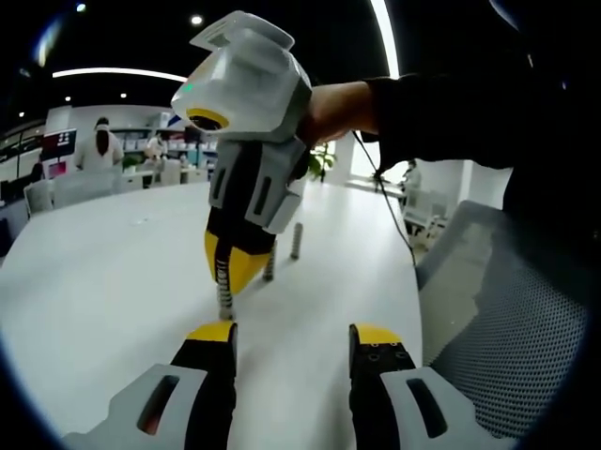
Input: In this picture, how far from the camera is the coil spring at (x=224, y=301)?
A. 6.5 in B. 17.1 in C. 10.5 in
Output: A.
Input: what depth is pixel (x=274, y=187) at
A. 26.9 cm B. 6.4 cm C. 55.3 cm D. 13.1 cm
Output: D.
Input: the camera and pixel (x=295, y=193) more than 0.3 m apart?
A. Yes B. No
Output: B.
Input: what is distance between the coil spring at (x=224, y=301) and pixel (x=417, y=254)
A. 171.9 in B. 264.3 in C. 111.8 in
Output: C.
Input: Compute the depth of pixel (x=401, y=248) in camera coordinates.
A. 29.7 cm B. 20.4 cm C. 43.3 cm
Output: C.
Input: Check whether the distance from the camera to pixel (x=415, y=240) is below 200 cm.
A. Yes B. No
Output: B.
